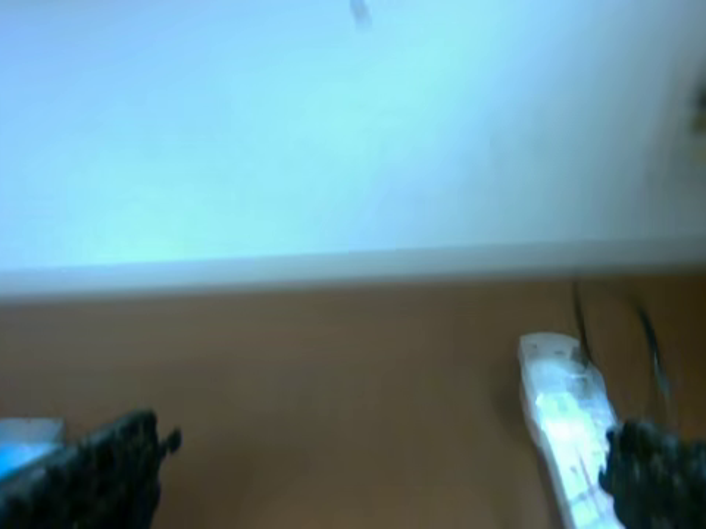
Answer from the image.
How far away does the spot at [578, 379] sit from the point where this was shot?
45.5 cm.

How far away does the spot at [567, 485] sit from the point where this was shot?
37.3 cm.

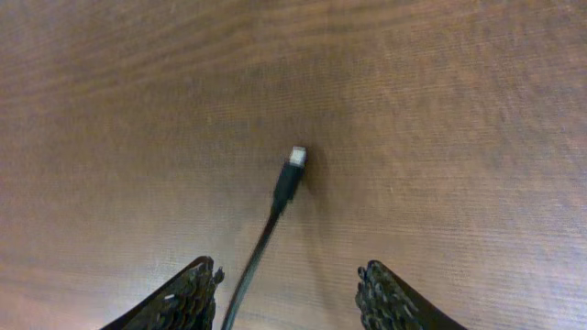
How far away does the spot at [240, 58] sit from the point where this was shot?
15.5 cm.

How far away does the spot at [156, 110] sit from the point where this was shot?
18.6 cm.

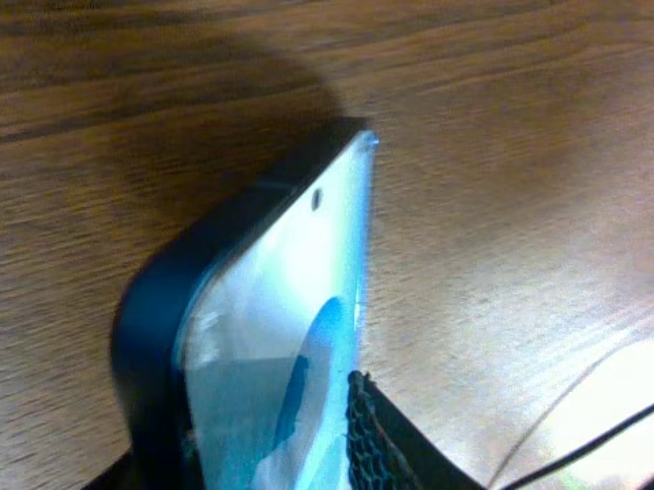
How far away does the spot at [363, 358] sit from the point where this was shot?
14.4 cm.

How far away does the spot at [536, 184] sit from the point where this was shot?
15.3 cm.

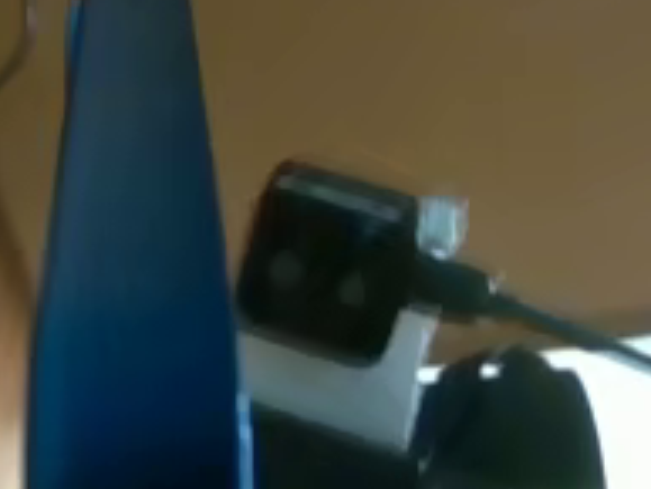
How far away does the spot at [622, 28] sit from the point where this was shot?
87.5 cm.

How far away does the spot at [591, 18] sit from the point where this was shot?
87.0 cm.

